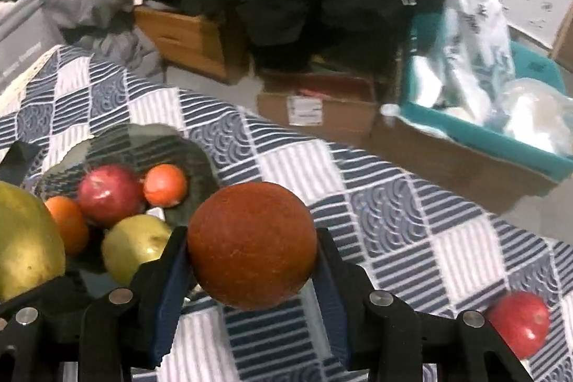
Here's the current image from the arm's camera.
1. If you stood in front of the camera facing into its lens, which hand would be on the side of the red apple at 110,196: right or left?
Right.
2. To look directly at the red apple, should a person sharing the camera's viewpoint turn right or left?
Left.
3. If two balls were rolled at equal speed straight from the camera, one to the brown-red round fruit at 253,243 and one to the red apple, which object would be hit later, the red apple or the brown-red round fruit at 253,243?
The red apple.
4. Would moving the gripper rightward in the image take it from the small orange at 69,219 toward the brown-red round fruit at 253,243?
Yes.
